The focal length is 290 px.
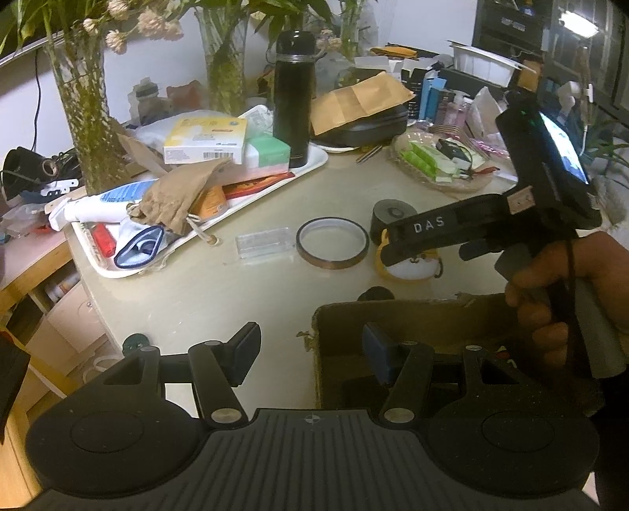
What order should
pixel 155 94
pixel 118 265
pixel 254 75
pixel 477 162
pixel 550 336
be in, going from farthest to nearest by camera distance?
pixel 254 75 → pixel 155 94 → pixel 477 162 → pixel 118 265 → pixel 550 336

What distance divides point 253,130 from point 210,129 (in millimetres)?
98

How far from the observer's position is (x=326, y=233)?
14.77 inches

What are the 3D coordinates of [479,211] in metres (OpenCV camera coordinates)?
(0.105, -0.032, 0.160)

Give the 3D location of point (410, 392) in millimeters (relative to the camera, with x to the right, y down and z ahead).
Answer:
(26, 35, 70)

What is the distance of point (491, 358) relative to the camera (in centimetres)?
8.2

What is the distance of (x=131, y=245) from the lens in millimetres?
265

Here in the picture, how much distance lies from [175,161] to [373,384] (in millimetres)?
354

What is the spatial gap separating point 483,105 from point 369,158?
0.415 m

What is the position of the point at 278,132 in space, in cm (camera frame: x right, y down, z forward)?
(-5.6, -21.6, 45.2)

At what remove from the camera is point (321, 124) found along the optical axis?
490 mm

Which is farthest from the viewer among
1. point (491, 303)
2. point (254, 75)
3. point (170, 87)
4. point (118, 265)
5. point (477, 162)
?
point (254, 75)

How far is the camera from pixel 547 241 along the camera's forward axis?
139mm

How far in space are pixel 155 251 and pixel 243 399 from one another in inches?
6.89

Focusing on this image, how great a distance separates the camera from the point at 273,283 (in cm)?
31.1

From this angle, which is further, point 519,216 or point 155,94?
point 155,94

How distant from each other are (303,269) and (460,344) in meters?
0.187

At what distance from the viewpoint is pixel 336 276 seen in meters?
0.323

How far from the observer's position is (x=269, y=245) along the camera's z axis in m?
0.342

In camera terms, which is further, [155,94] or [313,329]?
[155,94]

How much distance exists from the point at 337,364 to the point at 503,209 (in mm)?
177

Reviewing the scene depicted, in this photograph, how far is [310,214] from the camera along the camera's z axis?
1.324ft

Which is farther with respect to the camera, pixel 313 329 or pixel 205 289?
pixel 205 289
